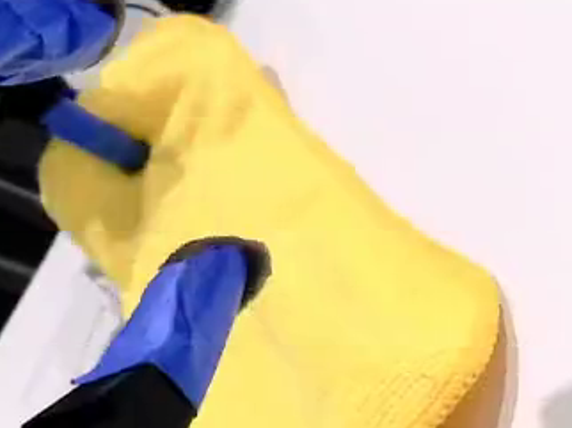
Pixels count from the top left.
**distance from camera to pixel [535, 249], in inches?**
The depth is 7.2in.

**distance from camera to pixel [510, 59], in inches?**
The depth is 8.7in.

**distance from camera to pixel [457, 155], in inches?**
The depth is 8.8in.

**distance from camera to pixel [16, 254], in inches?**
The depth is 56.2in.

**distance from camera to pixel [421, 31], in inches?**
The depth is 10.7in.

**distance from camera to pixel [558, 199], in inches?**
The depth is 7.2in.

